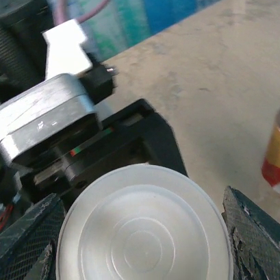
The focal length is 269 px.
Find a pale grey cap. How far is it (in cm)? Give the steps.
Position in the image: (143, 225)
Edge pixels: (64, 222), (223, 222)
Size in pixels = 223 - 64 = 159 px
Physical size ≈ 5.0 cm
Distance from the camera = focal length * physical size / size in pixels = 269 * 5.0 / 159 = 8.5 cm
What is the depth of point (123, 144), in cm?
16.5
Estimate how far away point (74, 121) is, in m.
0.109
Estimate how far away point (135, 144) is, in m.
0.170
